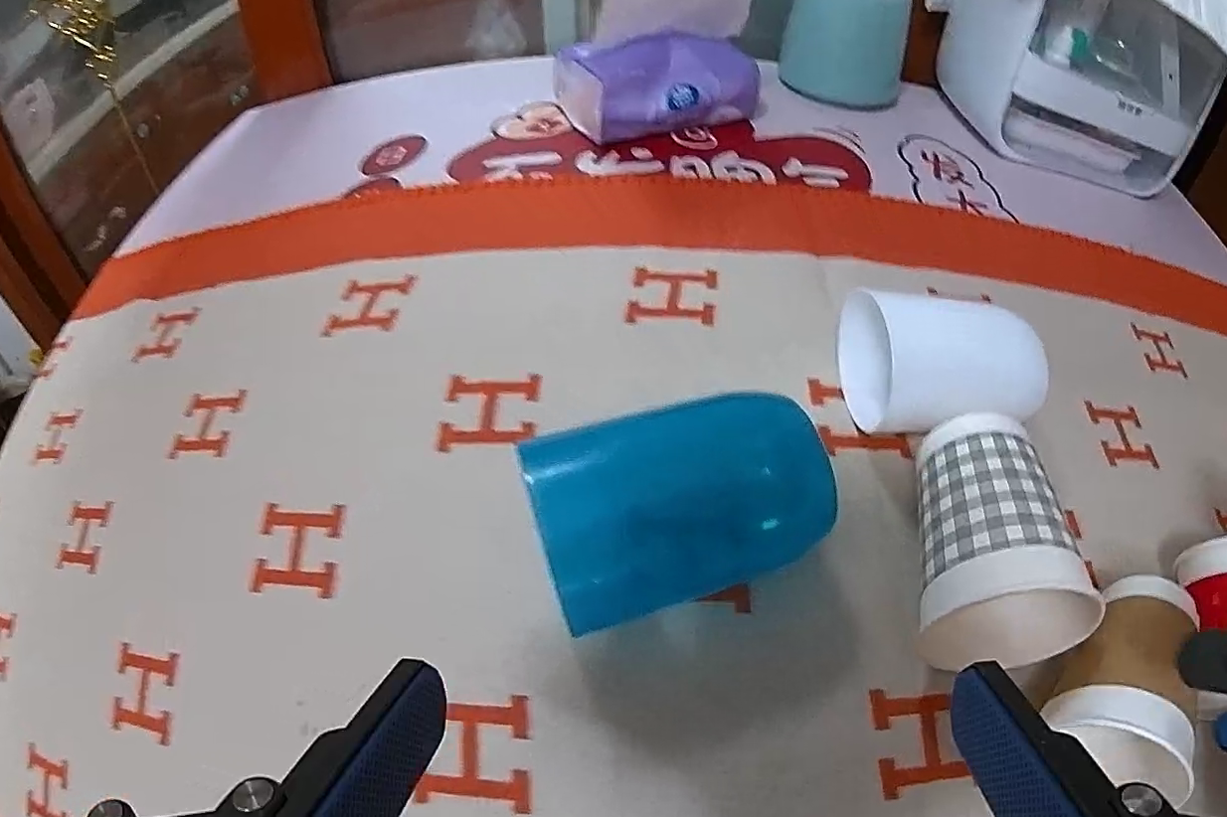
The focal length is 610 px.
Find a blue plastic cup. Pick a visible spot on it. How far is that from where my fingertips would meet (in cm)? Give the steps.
Where the fingertips would meet: pixel (689, 655), depth ≈ 13.1 cm
Blue plastic cup: pixel (657, 509), depth ≈ 19.1 cm
Forward = object depth − fingertip depth = 19.1 − 13.1 = 6.0 cm
Right of the fingertips ≈ -1.0 cm
Down from the fingertips ≈ -3.1 cm
Total distance = √(forward² + right² + down²) = √(6.0² + (-1.0)² + (-3.1)²) = 6.8 cm
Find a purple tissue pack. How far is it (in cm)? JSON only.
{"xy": [652, 83], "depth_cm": 36.6}
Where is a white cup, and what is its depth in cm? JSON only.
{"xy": [918, 361], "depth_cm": 23.4}
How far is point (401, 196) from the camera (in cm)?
35.4
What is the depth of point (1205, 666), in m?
0.13
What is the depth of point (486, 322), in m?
0.30
